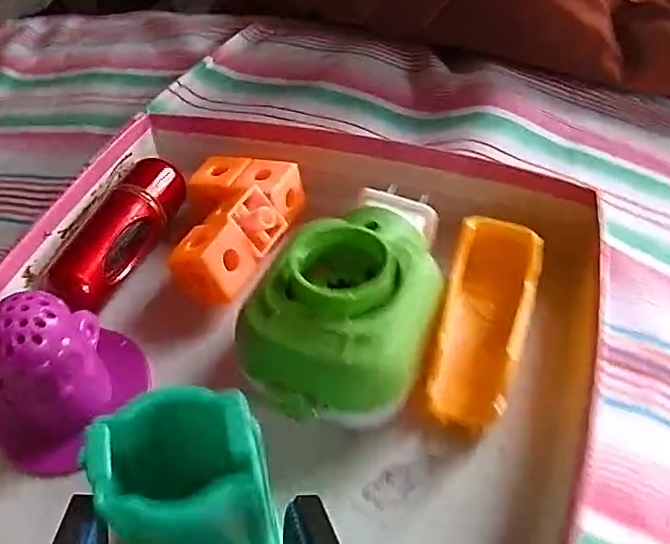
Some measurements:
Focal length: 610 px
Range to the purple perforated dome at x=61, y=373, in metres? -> 0.154
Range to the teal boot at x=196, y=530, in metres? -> 0.102
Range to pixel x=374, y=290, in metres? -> 0.154
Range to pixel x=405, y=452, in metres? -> 0.165
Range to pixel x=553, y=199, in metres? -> 0.204
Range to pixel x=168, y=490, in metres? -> 0.121
